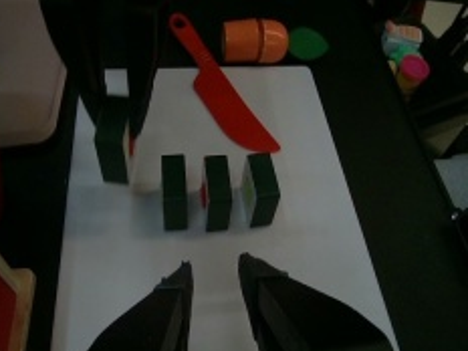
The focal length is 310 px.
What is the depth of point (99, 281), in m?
0.232
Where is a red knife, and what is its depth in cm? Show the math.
Position in the image: (220, 93)
Edges: (199, 100), (229, 79)
Apparent span = √((229 − 199)² + (100 − 79)²) = 37 px
Physical span ≈ 3.7 cm
Distance from the camera = focal length × physical span ÷ apparent span = 310 × 3.7 ÷ 37 = 31.0 cm
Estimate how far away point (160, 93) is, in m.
0.318
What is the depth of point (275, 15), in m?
0.391
